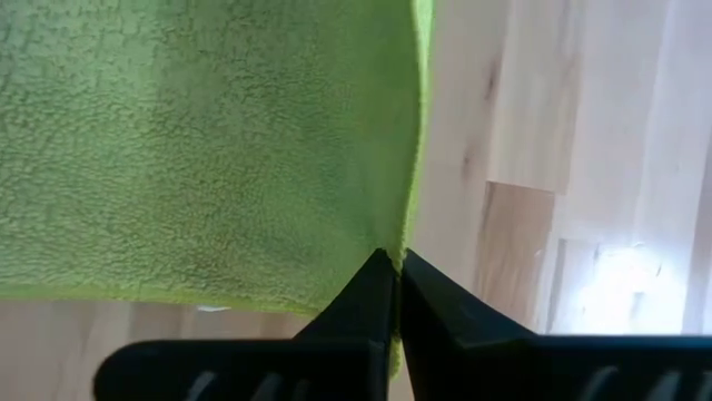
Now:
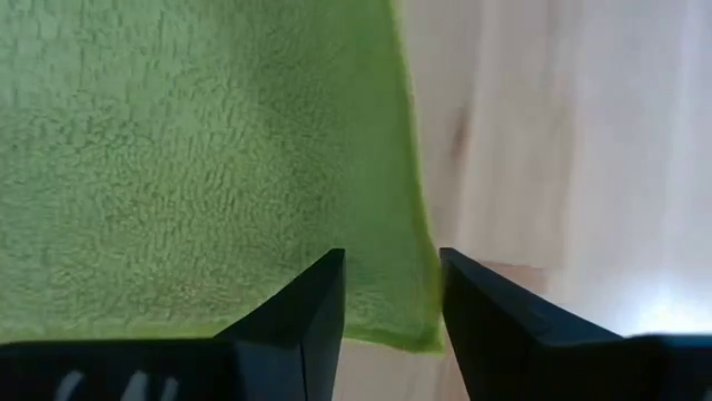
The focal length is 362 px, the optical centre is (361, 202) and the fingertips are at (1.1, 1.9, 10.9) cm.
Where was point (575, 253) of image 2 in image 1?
[577, 181]
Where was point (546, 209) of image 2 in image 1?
[557, 143]
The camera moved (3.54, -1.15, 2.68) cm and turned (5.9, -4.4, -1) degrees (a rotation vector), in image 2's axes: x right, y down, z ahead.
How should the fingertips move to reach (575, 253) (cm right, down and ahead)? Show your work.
Same point in image 1: (577, 181)
Lens distortion: small
With the camera's turn undone = (577, 181) rotated by (-5.9, 4.4, 1) degrees = (617, 222)
Disparity in x = 617 − 575 = 42 px
Pixels from centre = 617 − 361 = 256 px
Depth = (focal length × move right − pixels from centre × move ahead) / disparity = (362 × 3.54 − 256 × 2.68) / 42 = (1281.48 − 686.08) / 42 = 595.4 / 42 = 14.2 cm
Right of the camera = (x − centre x) × depth / focal length = (575 − 361) × 14.2 / 362 = 8.4 cm
Down from the camera = (y − centre y) × depth / focal length = (253 − 202) × 14.2 / 362 = 2.0 cm
From the fingertips = (right, down, depth) − fingertips = (8.4, 2.0, 14.2) − (1.1, 1.9, 10.9) = (7.3, 0.1, 3.3) cm
Between the fingers? no
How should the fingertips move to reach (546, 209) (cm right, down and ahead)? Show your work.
Same point in image 1: (557, 143)
Lens distortion: small
With the camera's turn undone = (557, 143) rotated by (-5.9, 4.4, 1) degrees = (593, 183)
Disparity in x = 593 − 546 = 47 px
Pixels from centre = 593 − 361 = 232 px
Depth = (focal length × move right − pixels from centre × move ahead) / disparity = (362 × 3.54 − 232 × 2.68) / 47 = (1281.48 − 621.76) / 47 = 659.72 / 47 = 14.0 cm
Right of the camera = (x − centre x) × depth / focal length = (546 − 361) × 14.0 / 362 = 7.2 cm
Down from the camera = (y − centre y) × depth / focal length = (209 − 202) × 14.0 / 362 = 0.3 cm
From the fingertips = (right, down, depth) − fingertips = (7.2, 0.3, 14.0) − (1.1, 1.9, 10.9) = (6.1, -1.6, 3.1) cm
Between the fingers? no
